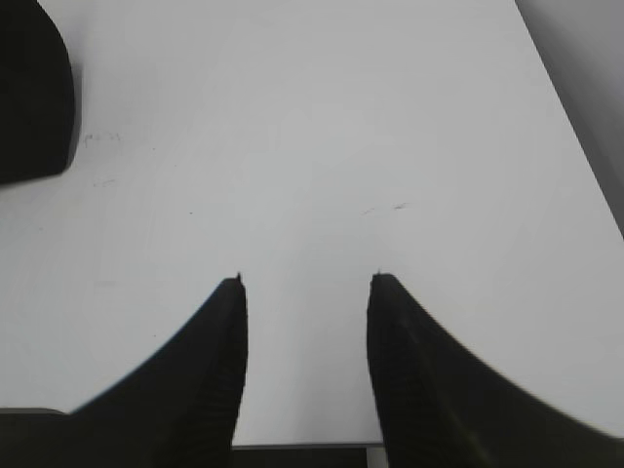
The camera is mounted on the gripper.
How far past the fingertips, in the pointing direction, is the bag at [34, 97]?

10.8 inches

How much do the fingers need to go left or right to get in line with the bag at [34, 97]?

left 7.9 inches

